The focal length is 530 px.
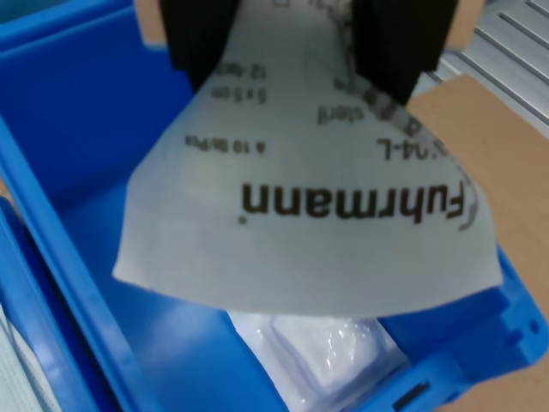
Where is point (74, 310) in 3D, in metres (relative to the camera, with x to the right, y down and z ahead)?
(-0.069, 0.036, 0.181)

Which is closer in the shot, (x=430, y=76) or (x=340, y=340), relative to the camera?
(x=340, y=340)

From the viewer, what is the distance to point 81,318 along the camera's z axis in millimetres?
180

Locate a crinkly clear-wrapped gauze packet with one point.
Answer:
[331, 355]

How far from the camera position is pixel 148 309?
305mm

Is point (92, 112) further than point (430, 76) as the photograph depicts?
No

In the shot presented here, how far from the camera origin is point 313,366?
0.27 meters

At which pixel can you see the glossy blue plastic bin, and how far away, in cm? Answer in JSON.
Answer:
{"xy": [77, 172], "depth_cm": 32.1}

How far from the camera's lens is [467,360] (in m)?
0.24

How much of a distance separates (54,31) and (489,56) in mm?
373

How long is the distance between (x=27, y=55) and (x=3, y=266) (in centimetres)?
10.5

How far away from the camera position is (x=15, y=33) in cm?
23.9

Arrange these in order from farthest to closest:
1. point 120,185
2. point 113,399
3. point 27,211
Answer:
1. point 120,185
2. point 27,211
3. point 113,399

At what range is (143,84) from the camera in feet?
0.98

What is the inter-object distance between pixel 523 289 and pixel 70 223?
25.2 centimetres

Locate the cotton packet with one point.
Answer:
(309, 197)

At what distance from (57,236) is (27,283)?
0.064 ft

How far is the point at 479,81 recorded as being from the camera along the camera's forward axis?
45.6 centimetres

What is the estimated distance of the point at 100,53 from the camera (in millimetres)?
267

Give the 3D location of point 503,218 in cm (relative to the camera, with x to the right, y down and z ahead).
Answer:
(15.7, 0.9, 37.0)
